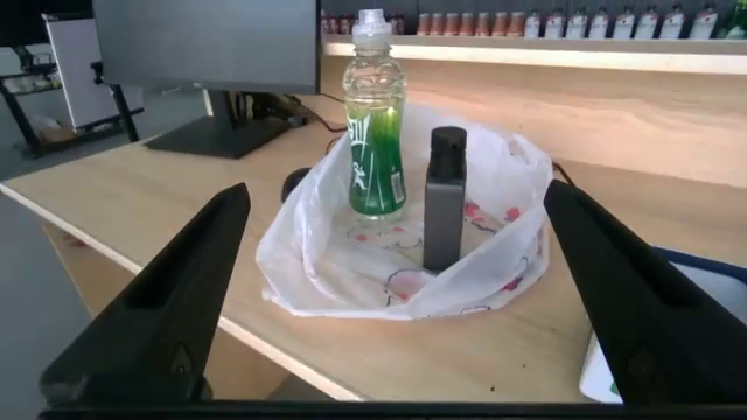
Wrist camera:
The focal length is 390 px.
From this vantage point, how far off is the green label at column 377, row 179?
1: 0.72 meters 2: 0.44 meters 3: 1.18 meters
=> 2
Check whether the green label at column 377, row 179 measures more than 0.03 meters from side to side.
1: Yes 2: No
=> 1
